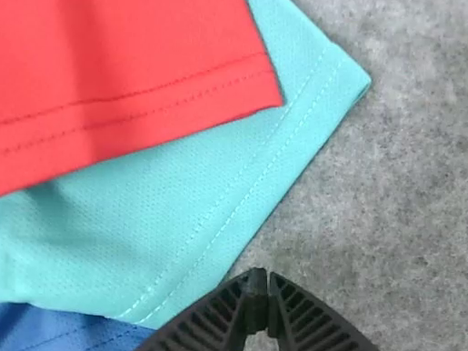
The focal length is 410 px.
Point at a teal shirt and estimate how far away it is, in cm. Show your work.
Pixel: (159, 233)
Opposite edges: (29, 303), (343, 51)
Span in the image = √((343 − 29)² + (303 − 51)²) = 403 px
Physical span ≈ 12.8 cm
Distance = focal length × physical span / span in the image = 410 × 12.8 / 403 = 13.0 cm
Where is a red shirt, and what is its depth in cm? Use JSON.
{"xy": [122, 69], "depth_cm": 13.7}
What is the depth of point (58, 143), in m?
0.128
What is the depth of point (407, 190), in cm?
13.8
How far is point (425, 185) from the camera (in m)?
0.138
